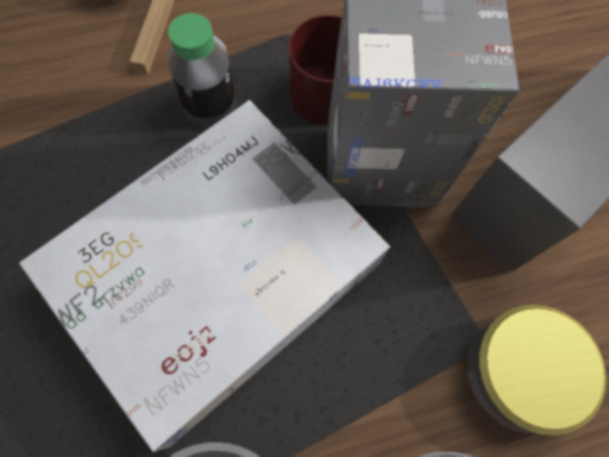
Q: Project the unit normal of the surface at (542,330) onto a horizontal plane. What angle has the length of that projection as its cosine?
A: 90 deg
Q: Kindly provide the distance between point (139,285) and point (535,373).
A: 27.0 centimeters
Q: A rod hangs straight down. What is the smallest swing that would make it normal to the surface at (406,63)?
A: 0 deg
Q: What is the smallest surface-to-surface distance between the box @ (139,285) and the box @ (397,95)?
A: 0.3 centimeters
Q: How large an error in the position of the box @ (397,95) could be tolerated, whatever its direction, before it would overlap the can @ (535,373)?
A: 9.6 centimeters
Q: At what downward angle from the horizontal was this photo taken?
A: 70 deg
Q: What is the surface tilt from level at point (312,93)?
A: 90 deg
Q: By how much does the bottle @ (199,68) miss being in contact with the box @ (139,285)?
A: 2.2 centimeters
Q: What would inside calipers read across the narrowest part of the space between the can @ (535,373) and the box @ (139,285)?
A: 8.7 centimeters
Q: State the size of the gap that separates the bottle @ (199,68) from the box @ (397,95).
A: 8.2 centimeters
